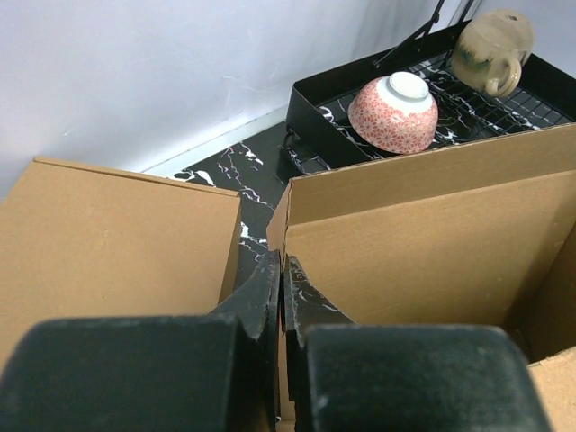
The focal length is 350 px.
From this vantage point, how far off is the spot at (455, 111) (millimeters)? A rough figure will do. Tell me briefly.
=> The spot at (455, 111) sits 541 mm from the camera.
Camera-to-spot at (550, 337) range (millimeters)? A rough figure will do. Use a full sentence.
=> From the lens, the spot at (550, 337) is about 277 mm away.
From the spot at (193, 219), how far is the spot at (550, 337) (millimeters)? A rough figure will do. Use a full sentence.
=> The 3D distance between the spot at (193, 219) and the spot at (550, 337) comes to 304 mm.
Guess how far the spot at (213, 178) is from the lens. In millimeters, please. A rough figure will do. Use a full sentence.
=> The distance from the camera to the spot at (213, 178) is 396 mm.
